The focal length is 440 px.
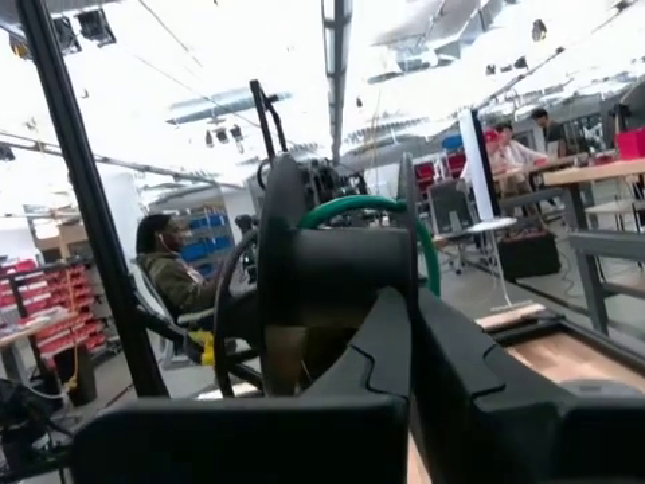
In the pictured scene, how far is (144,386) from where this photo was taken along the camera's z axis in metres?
0.775

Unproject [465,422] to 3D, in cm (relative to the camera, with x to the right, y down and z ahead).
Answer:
(2.0, 2.6, 6.0)

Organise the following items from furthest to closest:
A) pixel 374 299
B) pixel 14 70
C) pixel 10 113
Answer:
pixel 10 113 > pixel 14 70 > pixel 374 299

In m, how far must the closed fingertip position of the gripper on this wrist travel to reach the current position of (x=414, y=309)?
0.019

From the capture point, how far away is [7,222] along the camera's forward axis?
4703mm

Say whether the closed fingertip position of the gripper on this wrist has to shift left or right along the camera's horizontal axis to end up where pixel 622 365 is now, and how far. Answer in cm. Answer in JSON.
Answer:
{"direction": "right", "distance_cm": 40.5}

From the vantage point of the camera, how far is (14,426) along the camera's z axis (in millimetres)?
803

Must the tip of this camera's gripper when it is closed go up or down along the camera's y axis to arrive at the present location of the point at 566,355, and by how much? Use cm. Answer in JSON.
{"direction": "down", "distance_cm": 16.3}

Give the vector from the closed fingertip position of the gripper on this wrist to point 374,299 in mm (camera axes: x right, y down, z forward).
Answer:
(-7, -3, 3)

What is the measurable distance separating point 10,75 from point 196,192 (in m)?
2.169

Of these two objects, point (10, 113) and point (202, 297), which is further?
point (10, 113)

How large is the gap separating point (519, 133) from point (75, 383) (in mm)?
5095

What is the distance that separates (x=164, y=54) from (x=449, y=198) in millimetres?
3133

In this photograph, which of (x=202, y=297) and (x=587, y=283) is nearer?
(x=587, y=283)

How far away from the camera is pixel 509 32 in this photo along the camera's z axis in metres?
5.051

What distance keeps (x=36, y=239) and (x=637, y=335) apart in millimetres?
5428

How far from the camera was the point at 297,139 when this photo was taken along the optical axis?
545.4 cm

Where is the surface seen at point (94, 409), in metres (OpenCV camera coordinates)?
(-1.741, 1.289, 3.507)

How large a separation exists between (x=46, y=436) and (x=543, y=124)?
5.401 meters

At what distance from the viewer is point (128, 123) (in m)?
5.316

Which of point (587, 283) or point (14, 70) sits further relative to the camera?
point (14, 70)

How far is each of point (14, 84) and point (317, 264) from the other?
476.6cm

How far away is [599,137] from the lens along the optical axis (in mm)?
4642

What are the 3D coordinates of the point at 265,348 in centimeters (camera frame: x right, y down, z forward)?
(-1.3, 2.6, 10.7)

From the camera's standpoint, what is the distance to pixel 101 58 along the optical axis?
4080 mm

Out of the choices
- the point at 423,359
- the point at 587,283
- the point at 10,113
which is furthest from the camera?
the point at 10,113

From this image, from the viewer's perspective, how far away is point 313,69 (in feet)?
16.627
